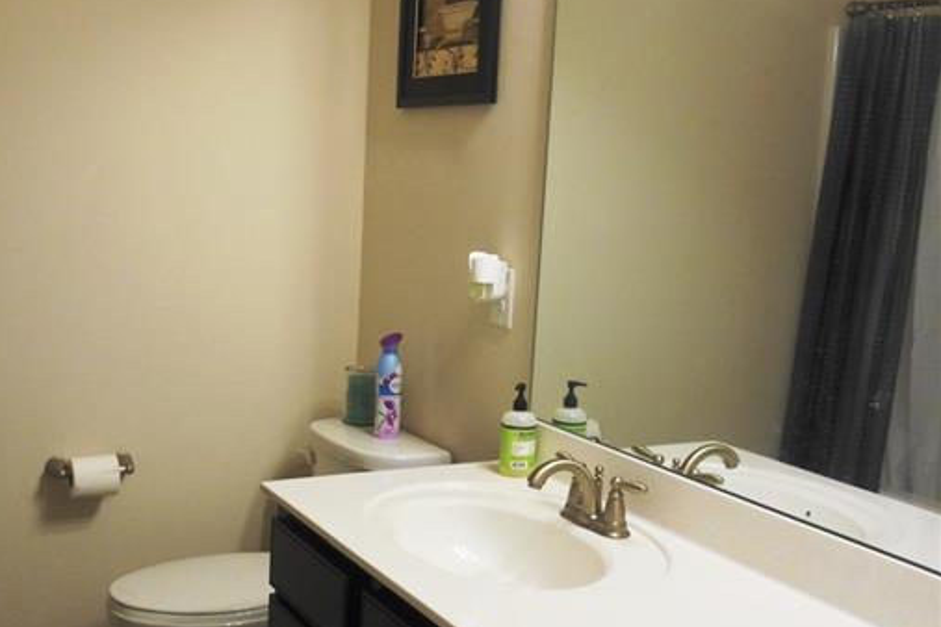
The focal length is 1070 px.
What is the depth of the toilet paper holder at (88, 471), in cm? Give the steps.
Endpoints: (42, 475), (135, 469)
Actual span ≈ 22.3 cm
Apparent span = √((135 - 42)² + (475 - 469)²) = 93 px
Distance = focal length · actual span / apparent span = 1070 · 22.3 / 93 = 256.6 cm
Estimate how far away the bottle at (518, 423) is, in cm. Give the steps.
Endpoints: (523, 381), (516, 477)
Actual span ≈ 19.2 cm
Apparent span = √((523 - 516)² + (477 - 381)²) = 96 px
Distance = focal length · actual span / apparent span = 1070 · 19.2 / 96 = 214.0 cm
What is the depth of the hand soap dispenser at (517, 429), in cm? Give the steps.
Endpoints: (522, 381), (516, 477)
Actual span ≈ 19.2 cm
Apparent span = √((522 - 516)² + (477 - 381)²) = 96 px
Distance = focal length · actual span / apparent span = 1070 · 19.2 / 96 = 214.0 cm
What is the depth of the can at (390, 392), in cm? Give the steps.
Endpoints: (391, 332), (386, 440)
Actual span ≈ 26.0 cm
Apparent span = √((391 - 386)² + (440 - 332)²) = 108 px
Distance = focal length · actual span / apparent span = 1070 · 26.0 / 108 = 257.6 cm
